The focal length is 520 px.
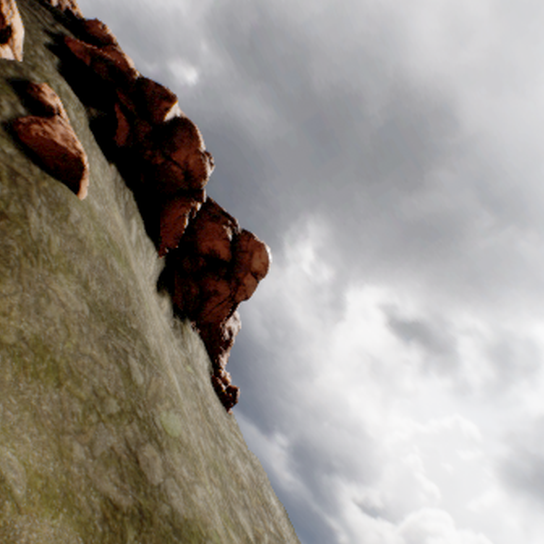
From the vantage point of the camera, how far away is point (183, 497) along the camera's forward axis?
52.4ft

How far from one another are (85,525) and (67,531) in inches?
29.6

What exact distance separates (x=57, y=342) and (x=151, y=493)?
5.05 metres

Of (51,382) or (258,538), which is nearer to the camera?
(51,382)

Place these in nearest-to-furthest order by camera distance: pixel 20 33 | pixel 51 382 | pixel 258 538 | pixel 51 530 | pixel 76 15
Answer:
pixel 51 530, pixel 51 382, pixel 20 33, pixel 258 538, pixel 76 15

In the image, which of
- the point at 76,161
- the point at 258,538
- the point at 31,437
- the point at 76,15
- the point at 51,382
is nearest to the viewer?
the point at 31,437

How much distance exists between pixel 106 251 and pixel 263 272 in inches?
794

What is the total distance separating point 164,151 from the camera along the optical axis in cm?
2808

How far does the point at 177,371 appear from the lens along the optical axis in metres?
25.6

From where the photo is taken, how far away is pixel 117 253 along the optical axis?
64.7 feet

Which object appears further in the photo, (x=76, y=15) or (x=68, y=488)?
(x=76, y=15)

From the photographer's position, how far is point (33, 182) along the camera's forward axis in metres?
15.3

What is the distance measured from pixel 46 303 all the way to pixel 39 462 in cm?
441

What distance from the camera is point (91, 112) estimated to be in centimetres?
2408

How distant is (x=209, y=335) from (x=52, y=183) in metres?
23.0

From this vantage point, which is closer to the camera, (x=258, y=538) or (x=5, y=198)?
(x=5, y=198)

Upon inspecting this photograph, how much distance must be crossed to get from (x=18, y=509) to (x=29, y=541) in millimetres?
638

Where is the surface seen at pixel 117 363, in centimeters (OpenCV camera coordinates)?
(-500, 295, 1631)

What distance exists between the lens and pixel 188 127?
30.0 meters

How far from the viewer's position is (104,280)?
1759 cm

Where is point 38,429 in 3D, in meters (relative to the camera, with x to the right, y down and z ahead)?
(-5.32, 3.57, 11.40)

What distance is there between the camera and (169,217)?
2858 centimetres

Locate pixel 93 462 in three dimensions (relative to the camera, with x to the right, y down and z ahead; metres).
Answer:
(-4.64, 4.90, 12.96)
